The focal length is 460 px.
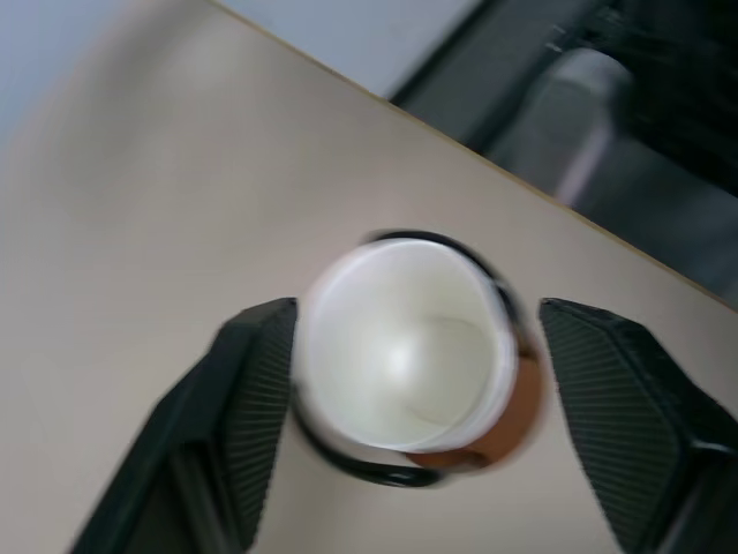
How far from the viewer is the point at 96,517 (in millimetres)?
53

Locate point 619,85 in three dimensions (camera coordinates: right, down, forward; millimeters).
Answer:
(234, -180, 420)

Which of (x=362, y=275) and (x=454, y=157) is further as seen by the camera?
(x=454, y=157)

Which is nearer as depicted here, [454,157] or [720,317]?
[720,317]

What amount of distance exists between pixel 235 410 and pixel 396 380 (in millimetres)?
141

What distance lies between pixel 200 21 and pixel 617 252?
427 mm

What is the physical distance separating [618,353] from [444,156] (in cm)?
25.1

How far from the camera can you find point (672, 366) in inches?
2.68

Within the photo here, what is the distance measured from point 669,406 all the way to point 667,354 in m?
0.01

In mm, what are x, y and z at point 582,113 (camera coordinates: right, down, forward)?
(205, -158, 432)

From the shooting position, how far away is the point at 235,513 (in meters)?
0.07

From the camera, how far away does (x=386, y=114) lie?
0.33m

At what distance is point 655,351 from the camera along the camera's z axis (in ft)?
0.23

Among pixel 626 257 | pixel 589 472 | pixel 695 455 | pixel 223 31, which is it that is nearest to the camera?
pixel 695 455

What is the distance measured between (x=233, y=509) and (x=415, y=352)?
0.466 feet

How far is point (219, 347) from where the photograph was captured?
74 mm

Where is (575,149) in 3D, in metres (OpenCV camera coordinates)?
(0.203, -0.127, 0.443)

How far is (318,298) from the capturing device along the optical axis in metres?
0.18

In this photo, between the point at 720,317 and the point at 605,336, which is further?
the point at 720,317

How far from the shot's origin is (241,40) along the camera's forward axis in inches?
16.12

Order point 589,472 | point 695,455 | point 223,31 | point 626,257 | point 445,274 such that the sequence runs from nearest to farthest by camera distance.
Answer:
point 695,455 → point 589,472 → point 445,274 → point 626,257 → point 223,31

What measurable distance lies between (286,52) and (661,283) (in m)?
0.33

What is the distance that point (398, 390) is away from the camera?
7.76 inches
